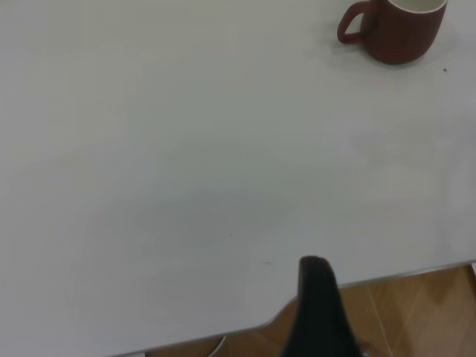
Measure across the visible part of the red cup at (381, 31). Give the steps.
Actual size ≈ 11.8 cm
Edge pixels: (337, 31), (437, 31)
Apparent size = 437 - 337 = 100 px
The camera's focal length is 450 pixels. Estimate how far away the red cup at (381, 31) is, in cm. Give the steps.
Depth = focal length * actual size / apparent size = 450 * 11.8 / 100 = 53.1 cm
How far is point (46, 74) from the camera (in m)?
0.586
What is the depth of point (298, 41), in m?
0.608
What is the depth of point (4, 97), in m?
0.571
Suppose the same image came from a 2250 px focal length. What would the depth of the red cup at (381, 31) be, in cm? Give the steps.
Depth = focal length * actual size / apparent size = 2250 * 11.8 / 100 = 265.5 cm
